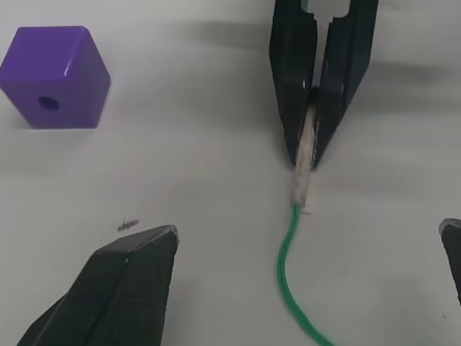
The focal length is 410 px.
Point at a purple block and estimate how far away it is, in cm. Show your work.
Location: (54, 75)
Edges: (51, 27), (54, 129)
Apparent size = sqrt((54 - 51)**2 + (129 - 27)**2) = 102 px
Actual size ~ 3.8 cm
Distance = focal length * actual size / apparent size = 410 * 3.8 / 102 = 15.3 cm
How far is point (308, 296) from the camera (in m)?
0.123
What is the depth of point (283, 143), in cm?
15.5
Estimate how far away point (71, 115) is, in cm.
15.6
